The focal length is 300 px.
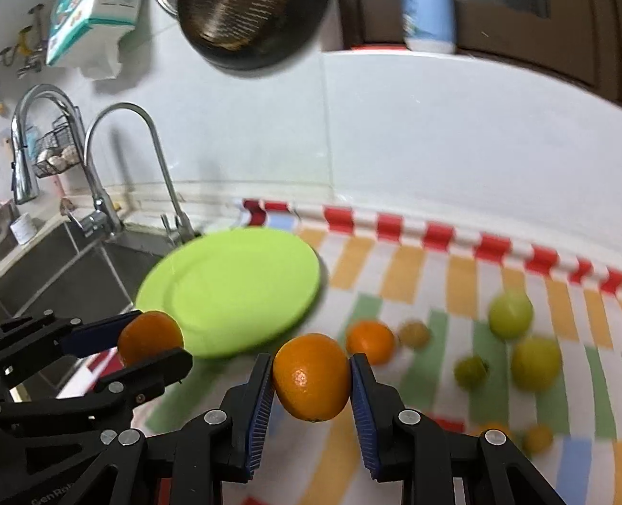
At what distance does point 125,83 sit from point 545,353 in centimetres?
74.5

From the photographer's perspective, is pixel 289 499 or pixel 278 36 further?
pixel 278 36

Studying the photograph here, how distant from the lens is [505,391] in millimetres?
193

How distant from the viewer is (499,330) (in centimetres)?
23.3

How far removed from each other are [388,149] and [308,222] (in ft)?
0.53

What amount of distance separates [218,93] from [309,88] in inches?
5.83

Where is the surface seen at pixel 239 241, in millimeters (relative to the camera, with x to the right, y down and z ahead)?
(-98, -15, 398)

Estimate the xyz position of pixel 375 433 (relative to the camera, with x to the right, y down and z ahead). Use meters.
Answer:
(0.018, 0.049, 0.068)

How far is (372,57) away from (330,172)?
0.555 feet

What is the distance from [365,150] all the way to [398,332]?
22.9cm

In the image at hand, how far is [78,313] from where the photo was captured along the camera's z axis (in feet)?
1.19

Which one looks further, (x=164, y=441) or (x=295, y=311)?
(x=295, y=311)

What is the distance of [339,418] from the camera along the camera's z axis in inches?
7.84

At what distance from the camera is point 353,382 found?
0.10 meters

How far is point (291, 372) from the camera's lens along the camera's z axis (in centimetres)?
10.2

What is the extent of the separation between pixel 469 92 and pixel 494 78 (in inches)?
1.46

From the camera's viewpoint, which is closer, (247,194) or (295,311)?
(295,311)

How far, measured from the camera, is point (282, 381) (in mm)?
103

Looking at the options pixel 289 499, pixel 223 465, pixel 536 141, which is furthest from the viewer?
pixel 536 141

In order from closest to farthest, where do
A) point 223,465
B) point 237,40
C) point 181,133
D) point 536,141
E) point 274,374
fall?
point 223,465 < point 274,374 < point 536,141 < point 237,40 < point 181,133

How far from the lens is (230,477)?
0.196 ft

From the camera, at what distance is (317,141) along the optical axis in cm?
37.6

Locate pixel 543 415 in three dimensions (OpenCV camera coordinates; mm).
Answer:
(201, 132, 163)
